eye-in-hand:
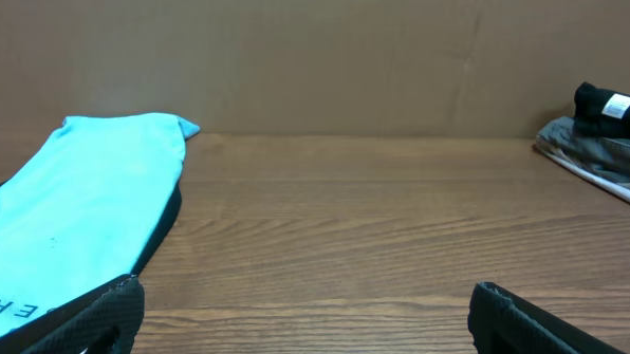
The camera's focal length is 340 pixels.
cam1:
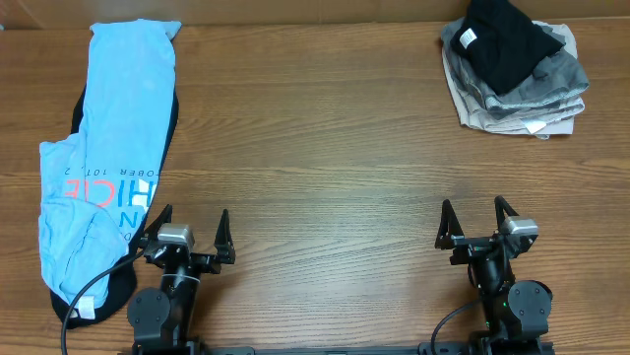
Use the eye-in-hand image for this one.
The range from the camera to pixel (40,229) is 326 millimetres.
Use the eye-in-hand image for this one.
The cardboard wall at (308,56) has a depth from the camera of 567 millimetres.
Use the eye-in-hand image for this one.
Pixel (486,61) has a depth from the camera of 620 millimetres.
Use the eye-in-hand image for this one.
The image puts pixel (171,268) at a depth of 325 millimetres.
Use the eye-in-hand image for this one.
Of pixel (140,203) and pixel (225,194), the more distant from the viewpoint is pixel (225,194).
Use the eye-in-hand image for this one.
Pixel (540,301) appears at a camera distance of 329 millimetres.
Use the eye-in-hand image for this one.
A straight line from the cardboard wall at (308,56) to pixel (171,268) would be 396 millimetres long.
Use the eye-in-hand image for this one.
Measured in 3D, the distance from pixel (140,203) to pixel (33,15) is 352 millimetres.
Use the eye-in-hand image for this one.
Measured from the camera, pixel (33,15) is 481 millimetres away.
